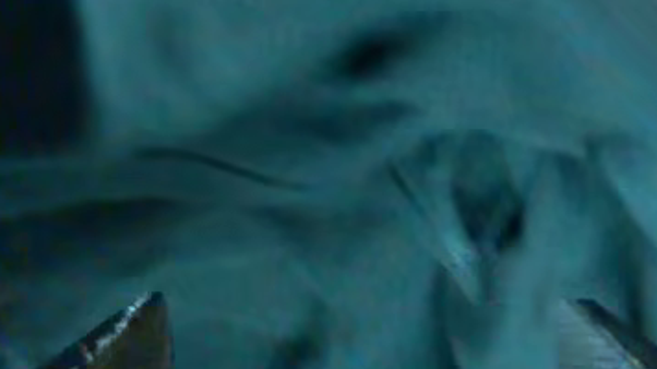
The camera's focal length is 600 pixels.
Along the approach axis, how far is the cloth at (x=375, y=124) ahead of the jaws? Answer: 9.7 cm
